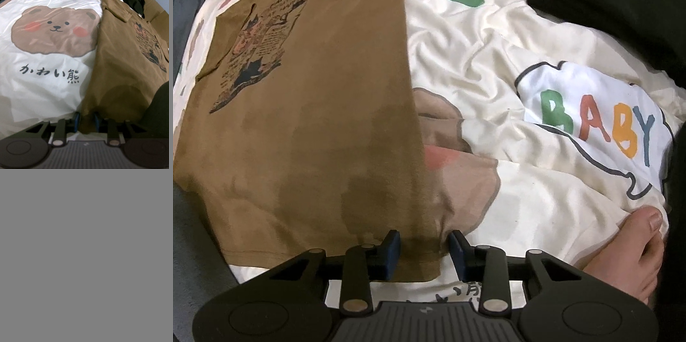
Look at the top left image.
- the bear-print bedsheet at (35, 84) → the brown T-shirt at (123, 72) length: 18.0 centimetres
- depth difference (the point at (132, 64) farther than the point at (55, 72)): 6.6 centimetres
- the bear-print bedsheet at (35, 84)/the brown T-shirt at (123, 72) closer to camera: The bear-print bedsheet
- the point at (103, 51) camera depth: 19.4 centimetres
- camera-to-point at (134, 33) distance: 29.6 centimetres
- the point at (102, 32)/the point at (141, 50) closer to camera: The point at (102, 32)
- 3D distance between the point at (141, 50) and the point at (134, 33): 8.2 centimetres
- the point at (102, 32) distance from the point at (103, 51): 6.3 centimetres
